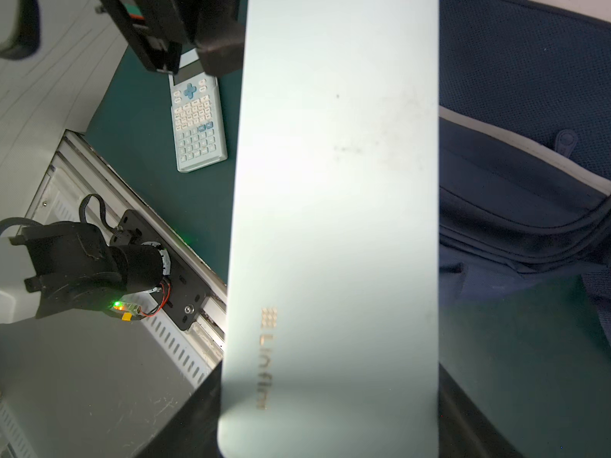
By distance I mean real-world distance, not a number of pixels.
- Please estimate how far pixel (187, 173) lies from pixel (69, 285).
- 19.4 centimeters
- Which of pixel (182, 308) and pixel (23, 215) is at the front, depth-wise?
- Pixel (182, 308)
- Say which is more distant from the camera: pixel (187, 173) or pixel (69, 285).
- Pixel (187, 173)
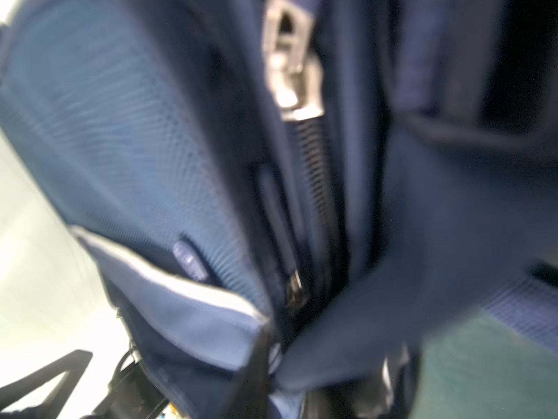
- Please estimate how far pixel (453, 403) lies from pixel (290, 345).
- 10.1 centimeters
- Which of pixel (15, 235) and pixel (453, 403) is at the front, depth-wise?
- Pixel (453, 403)
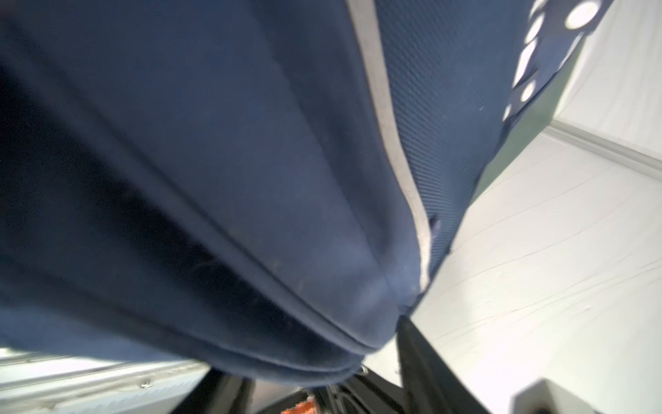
- Please estimate how far pixel (391, 348) lies from pixel (538, 152).
- 68.1 centimeters
- Which of pixel (515, 196) and pixel (578, 381) is at the front, depth-wise?
- Pixel (578, 381)
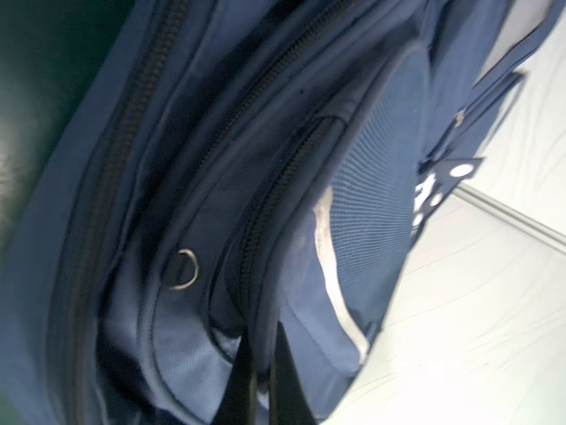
- Please estimate how far pixel (471, 394) lies from pixel (520, 288).
- 26.7 centimeters
